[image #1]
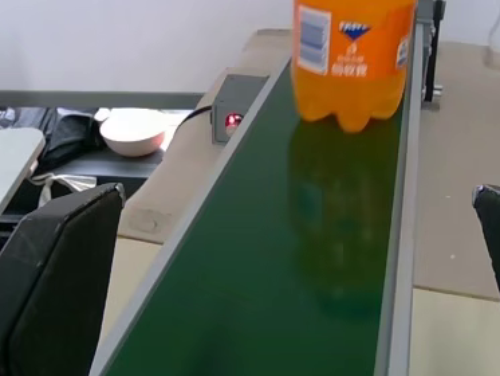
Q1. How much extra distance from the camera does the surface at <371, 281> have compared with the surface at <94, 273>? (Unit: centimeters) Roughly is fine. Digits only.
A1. 10

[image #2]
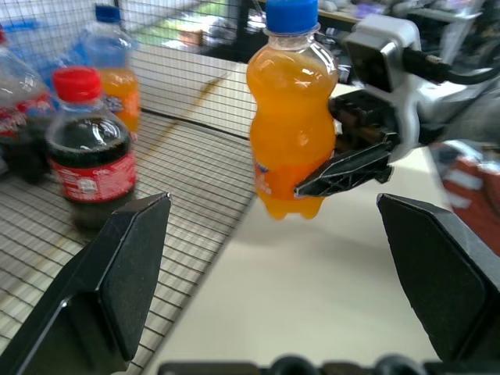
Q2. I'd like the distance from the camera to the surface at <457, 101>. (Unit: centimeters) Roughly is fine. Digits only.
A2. 27

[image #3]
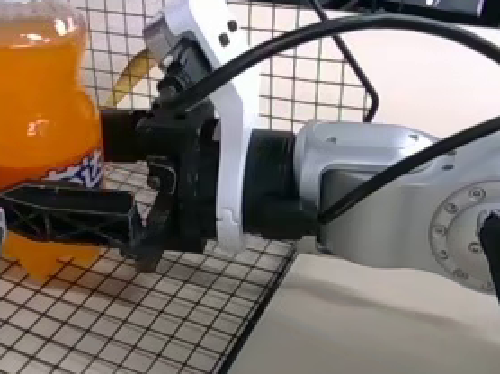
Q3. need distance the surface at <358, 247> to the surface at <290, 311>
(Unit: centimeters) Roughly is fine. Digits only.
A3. 5

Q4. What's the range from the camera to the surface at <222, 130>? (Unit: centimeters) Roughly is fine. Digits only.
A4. 30

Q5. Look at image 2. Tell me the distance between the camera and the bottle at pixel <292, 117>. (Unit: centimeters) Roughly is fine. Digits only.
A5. 20

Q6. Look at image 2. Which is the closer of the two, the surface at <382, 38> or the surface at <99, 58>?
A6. surface at <382, 38>

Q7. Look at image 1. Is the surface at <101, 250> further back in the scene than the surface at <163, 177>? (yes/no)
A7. No.

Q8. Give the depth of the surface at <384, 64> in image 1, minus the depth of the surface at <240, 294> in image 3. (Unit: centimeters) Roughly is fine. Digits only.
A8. -9

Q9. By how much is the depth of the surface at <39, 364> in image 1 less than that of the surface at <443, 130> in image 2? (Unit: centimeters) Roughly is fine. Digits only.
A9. 21

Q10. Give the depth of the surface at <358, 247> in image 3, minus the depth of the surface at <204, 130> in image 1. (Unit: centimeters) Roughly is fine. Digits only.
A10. -13

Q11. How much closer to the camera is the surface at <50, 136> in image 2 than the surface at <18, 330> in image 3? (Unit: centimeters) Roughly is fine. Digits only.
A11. 9

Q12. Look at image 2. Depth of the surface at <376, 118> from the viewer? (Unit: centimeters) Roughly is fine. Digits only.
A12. 23

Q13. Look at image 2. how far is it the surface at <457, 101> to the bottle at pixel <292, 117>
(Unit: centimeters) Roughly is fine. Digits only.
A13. 17

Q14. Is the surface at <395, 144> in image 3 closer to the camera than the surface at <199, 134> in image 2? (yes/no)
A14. Yes.

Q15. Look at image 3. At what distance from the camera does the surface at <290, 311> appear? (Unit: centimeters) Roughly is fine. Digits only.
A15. 34

